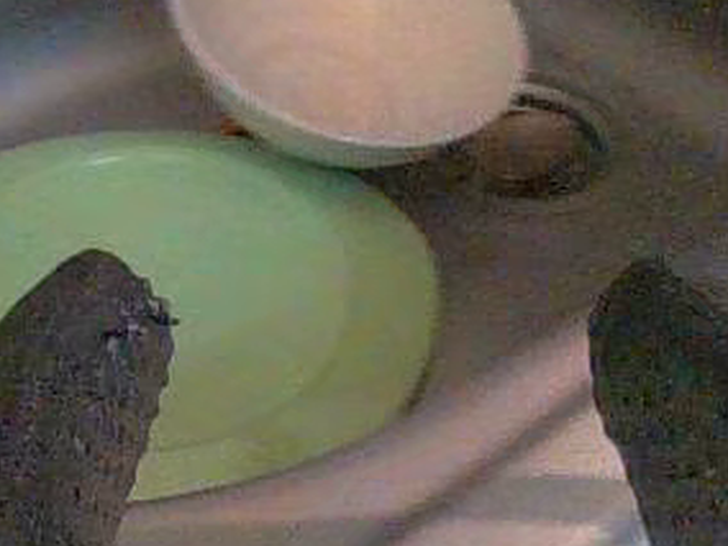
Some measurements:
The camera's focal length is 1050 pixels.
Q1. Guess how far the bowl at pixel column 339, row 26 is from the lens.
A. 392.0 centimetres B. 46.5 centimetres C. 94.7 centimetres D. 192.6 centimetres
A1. B. 46.5 centimetres

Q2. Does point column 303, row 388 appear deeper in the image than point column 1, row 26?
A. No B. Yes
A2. A. No

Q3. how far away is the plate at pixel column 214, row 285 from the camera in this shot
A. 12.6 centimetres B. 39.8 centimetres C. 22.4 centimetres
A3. B. 39.8 centimetres

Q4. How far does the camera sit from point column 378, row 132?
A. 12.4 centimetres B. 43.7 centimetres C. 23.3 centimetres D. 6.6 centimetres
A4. B. 43.7 centimetres

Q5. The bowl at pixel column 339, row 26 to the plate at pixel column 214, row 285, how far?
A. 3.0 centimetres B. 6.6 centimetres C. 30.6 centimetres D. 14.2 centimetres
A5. D. 14.2 centimetres

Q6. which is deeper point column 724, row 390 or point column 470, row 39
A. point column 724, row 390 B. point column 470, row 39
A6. B. point column 470, row 39

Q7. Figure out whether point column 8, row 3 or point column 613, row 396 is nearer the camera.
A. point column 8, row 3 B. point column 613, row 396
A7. B. point column 613, row 396

